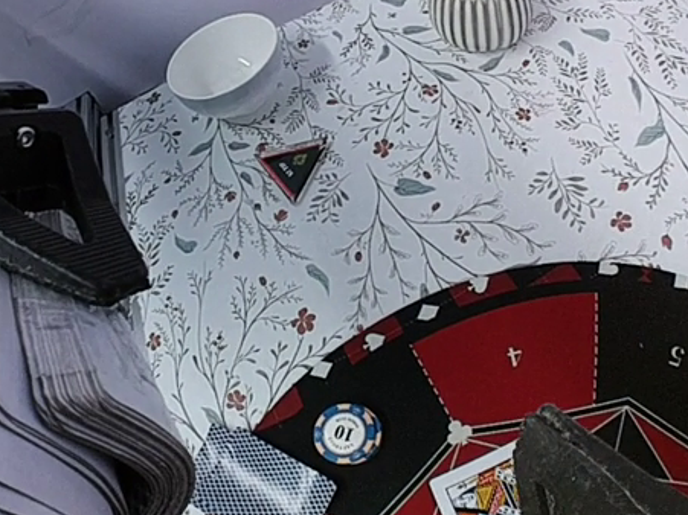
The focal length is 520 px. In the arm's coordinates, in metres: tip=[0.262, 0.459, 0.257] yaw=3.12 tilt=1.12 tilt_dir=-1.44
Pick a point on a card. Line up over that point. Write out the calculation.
Card: pixel (476, 495)
Going straight down, the gripper lands at: (419, 492)
Error right in the picture ≈ 0.034 m
Error up in the picture ≈ -0.007 m
Picture right, in the arm's axes = (cos(yaw), sin(yaw)) = (cos(3.12), sin(3.12)) = (-1.000, 0.022)
Picture up, in the arm's axes = (-sin(yaw), cos(yaw)) = (-0.022, -1.000)
Move = error right × picture right + error up × picture up = 0.034 × (-1.000, 0.022) + (-0.007) × (-0.022, -1.000) = (-0.034, 0.008) m
Goal = tip + move = (0.262, 0.459) + (-0.034, 0.008) = (0.228, 0.467) m
Length of the move = √((-0.034)² + 0.008²) = 0.035 m
Lined up before moving (within 0.02 m)? 0.035 ≥ 0.02, so no
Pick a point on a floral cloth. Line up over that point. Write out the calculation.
Floral cloth: pixel (615, 139)
Going straight down, the gripper lands at: (419, 492)
Error right in the picture ≈ 0.198 m
Error up in the picture ≈ 0.233 m
Picture right, in the arm's axes = (cos(yaw), sin(yaw)) = (cos(3.12), sin(3.12)) = (-1.000, 0.022)
Picture up, in the arm's axes = (-sin(yaw), cos(yaw)) = (-0.022, -1.000)
Move = error right × picture right + error up × picture up = 0.198 × (-1.000, 0.022) + 0.233 × (-0.022, -1.000) = (-0.203, -0.229) m
Goal = tip + move = (0.262, 0.459) + (-0.203, -0.229) = (0.059, 0.230) m
Length of the move = √((-0.203)² + (-0.229)²) = 0.306 m
Lined up before moving (within 0.02 m)? 0.306 ≥ 0.02, so no
